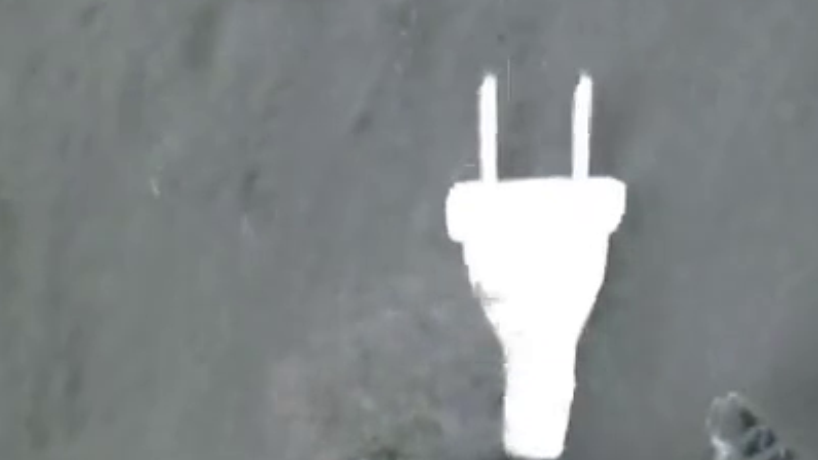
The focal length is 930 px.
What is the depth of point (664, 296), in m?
0.14
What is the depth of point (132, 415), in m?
0.14
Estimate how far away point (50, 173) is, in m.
0.13
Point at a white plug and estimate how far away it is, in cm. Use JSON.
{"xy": [533, 237], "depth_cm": 13.1}
